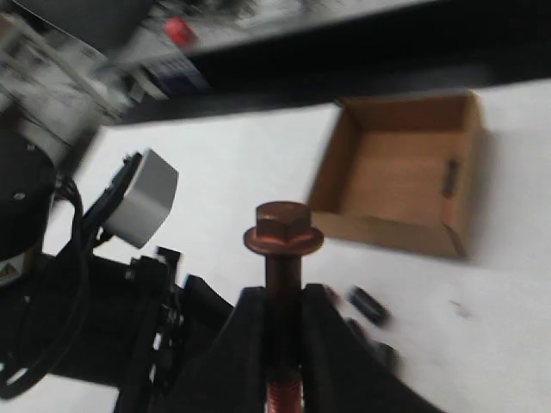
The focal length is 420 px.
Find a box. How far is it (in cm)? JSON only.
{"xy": [393, 187], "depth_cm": 45.9}
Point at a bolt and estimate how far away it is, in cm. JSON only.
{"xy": [284, 236], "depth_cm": 9.6}
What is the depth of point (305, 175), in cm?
53.8
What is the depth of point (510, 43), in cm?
51.0
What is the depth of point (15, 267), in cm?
19.6
